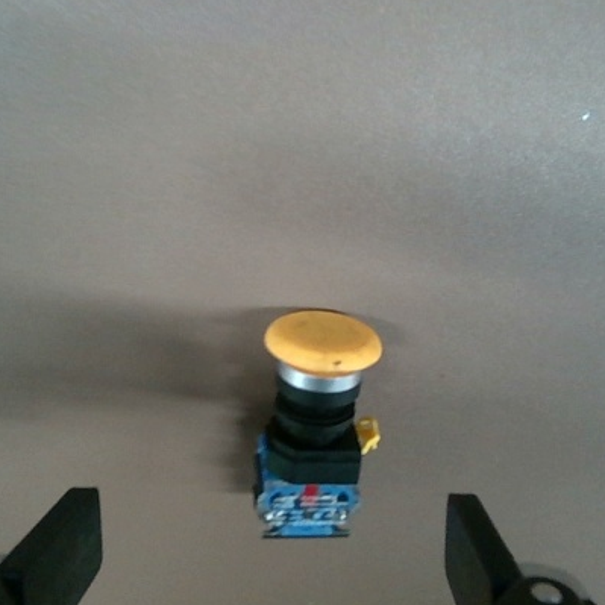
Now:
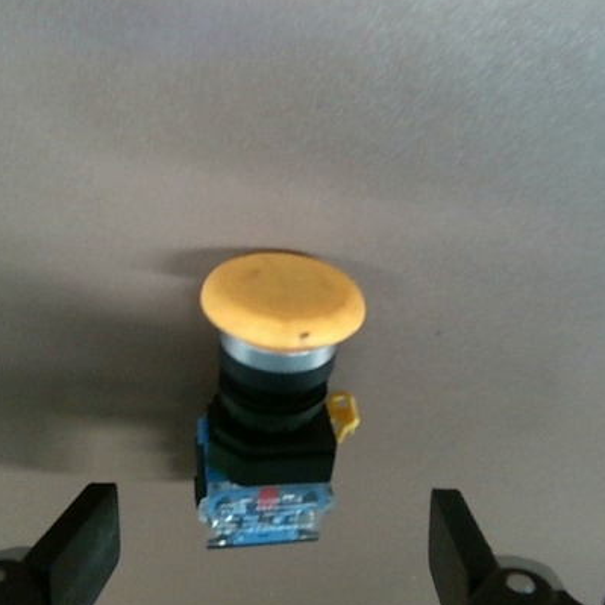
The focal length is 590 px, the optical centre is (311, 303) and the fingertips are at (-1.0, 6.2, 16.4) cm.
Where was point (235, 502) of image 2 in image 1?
[285, 497]
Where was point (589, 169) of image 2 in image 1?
[551, 250]
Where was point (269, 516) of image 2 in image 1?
[310, 511]
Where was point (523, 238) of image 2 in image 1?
[505, 302]
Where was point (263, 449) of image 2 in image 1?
[306, 453]
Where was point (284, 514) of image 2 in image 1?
[322, 511]
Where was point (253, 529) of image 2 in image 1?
[298, 523]
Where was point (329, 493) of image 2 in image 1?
[357, 494]
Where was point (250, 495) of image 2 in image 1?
[297, 492]
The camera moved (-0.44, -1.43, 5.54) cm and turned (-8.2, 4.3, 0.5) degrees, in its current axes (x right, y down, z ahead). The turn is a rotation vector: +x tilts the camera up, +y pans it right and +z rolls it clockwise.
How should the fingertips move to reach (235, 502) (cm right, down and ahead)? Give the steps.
In image 1: (285, 497)
Lens distortion: small
With the camera's turn undone = (285, 497) rotated by (8.2, -4.3, -0.5) degrees = (243, 408)
Parallax in y = 408 - 502 = -94 px
Pixels from centre = 408 - 303 = 105 px
Depth = (focal length * move down - pixels from centre * move ahead) / parallax = (590 * (-1.43) - 105 * 5.54) / (-94) = (-843.7 - 581.7) / (-94) = -1425.4 / (-94) = 15.2 cm
Right of the camera = (x - centre x) * depth / focal length = (235 - 311) * 15.2 / 590 = -2.0 cm
Down from the camera = (y - centre y) * depth / focal length = (502 - 303) * 15.2 / 590 = 5.1 cm
From the fingertips = (right, down, depth) - fingertips = (-2.0, 5.1, 15.2) - (-1.0, 6.2, 16.4) = (-1.0, -1.1, -1.2) cm
Between the fingers? maybe
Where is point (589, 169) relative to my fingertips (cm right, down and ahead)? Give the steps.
In image 1: (551, 250)
Lens distortion: small
With the camera's turn undone = (551, 250) rotated by (8.2, -4.3, -0.5) degrees = (505, 164)
Parallax in x = 505 - 589 = -84 px
Pixels from centre = 505 - 311 = 194 px
Depth = (focal length * move right - pixels from centre * move ahead) / parallax = (590 * (-0.44) - 194 * 5.54) / (-84) = (-259.6 - 1074.76) / (-84) = -1334.36 / (-84) = 15.9 cm
Right of the camera = (x - centre x) * depth / focal length = (589 - 311) * 15.9 / 590 = 7.5 cm
Down from the camera = (y - centre y) * depth / focal length = (169 - 303) * 15.9 / 590 = -3.6 cm
From the fingertips = (right, down, depth) - fingertips = (7.5, -3.6, 15.9) - (-1.0, 6.2, 16.4) = (8.5, -9.8, -0.5) cm
Between the fingers? no
